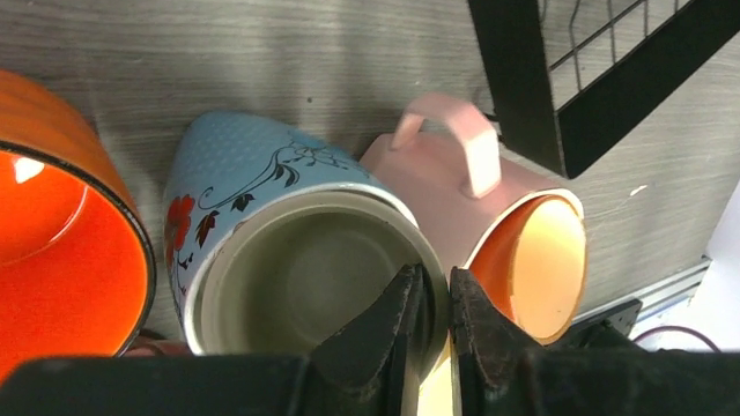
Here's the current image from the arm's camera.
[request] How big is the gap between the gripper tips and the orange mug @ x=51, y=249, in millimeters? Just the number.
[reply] 158
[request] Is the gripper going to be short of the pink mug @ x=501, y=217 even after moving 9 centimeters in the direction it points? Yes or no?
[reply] No.
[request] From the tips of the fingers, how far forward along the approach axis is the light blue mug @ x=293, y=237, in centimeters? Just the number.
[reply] 1.3
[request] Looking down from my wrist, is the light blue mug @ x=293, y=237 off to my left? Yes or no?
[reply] Yes.
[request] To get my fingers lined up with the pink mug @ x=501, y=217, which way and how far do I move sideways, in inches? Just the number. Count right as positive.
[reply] 1.0
